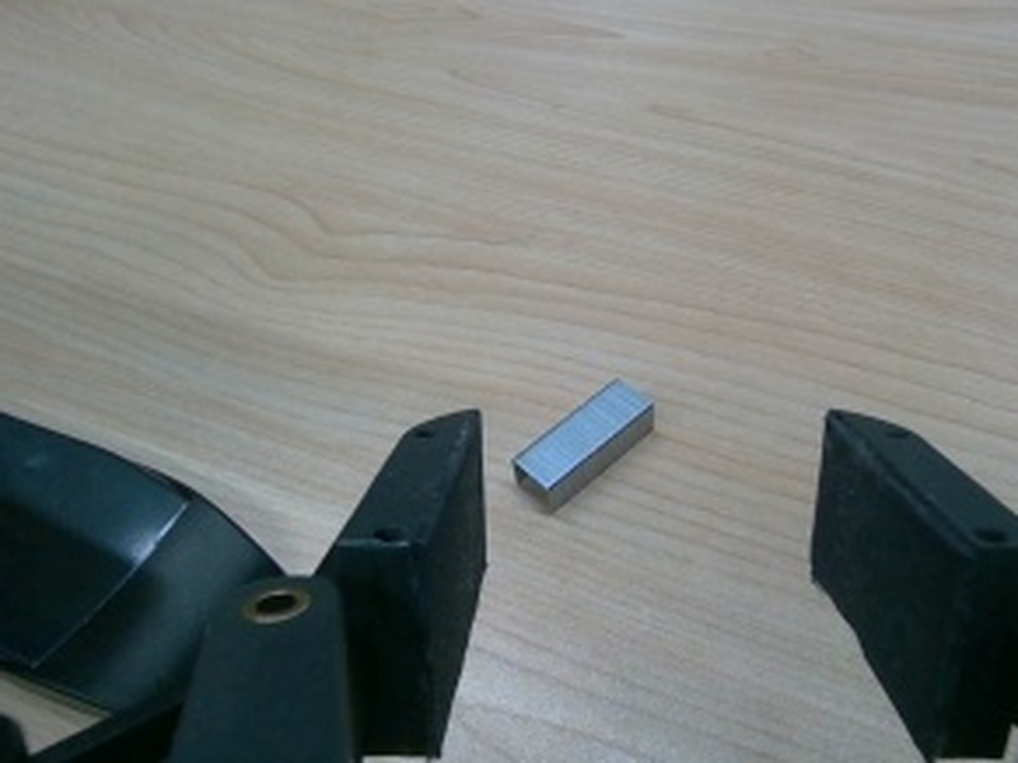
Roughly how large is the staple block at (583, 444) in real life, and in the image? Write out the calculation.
True size ≈ 3.6 cm
Edge pixels: (528, 489), (645, 395)
Size in pixels = sqrt((645 - 528)^2 + (489 - 395)^2) = 150 px
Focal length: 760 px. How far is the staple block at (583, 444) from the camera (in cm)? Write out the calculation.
Depth = focal length * true size / size in pixels = 760 * 3.6 / 150 = 18.2 cm
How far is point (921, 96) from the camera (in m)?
0.281
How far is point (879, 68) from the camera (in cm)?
29.5
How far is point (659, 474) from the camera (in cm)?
18.1
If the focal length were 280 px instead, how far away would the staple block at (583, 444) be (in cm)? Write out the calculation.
Depth = focal length * true size / size in pixels = 280 * 3.6 / 150 = 6.7 cm
